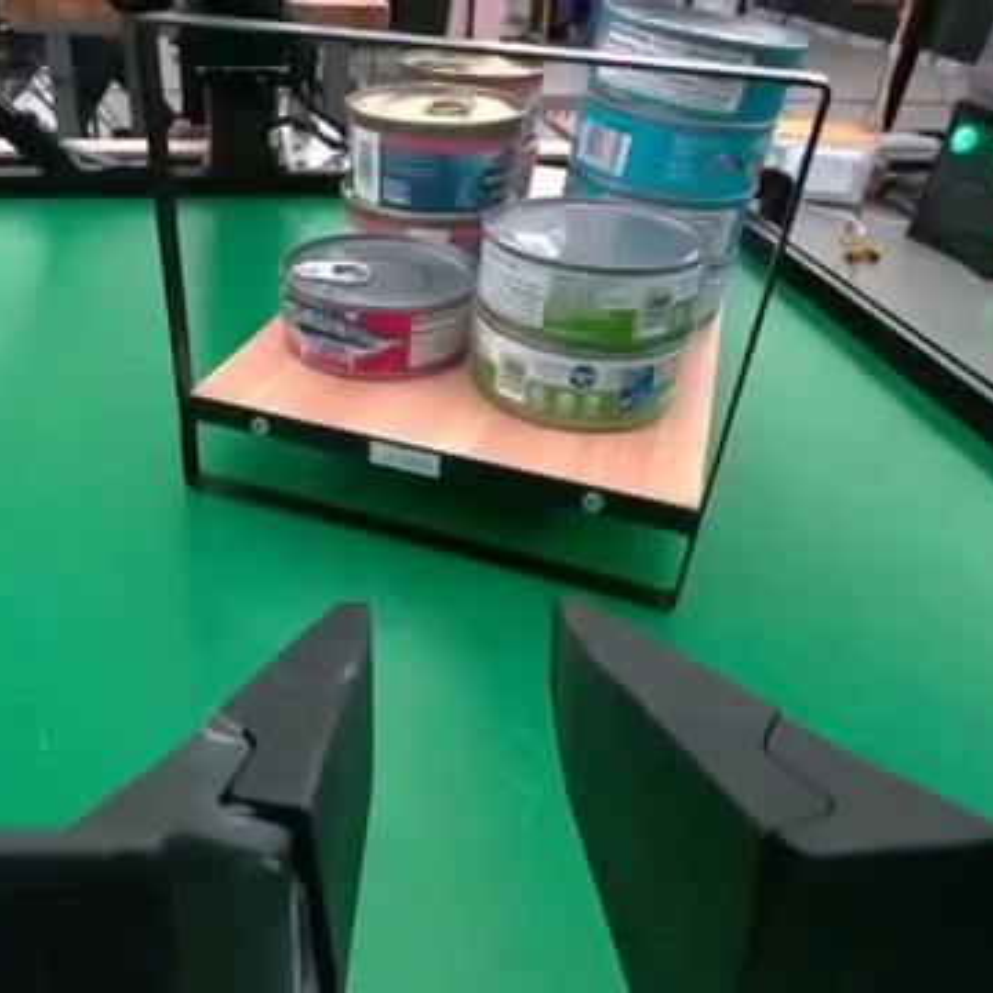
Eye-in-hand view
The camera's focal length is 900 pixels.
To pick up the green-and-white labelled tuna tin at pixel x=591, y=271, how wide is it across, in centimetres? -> That'd be about 8.0 cm.
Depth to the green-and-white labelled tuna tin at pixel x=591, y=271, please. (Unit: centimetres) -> Maybe 31.0 cm.
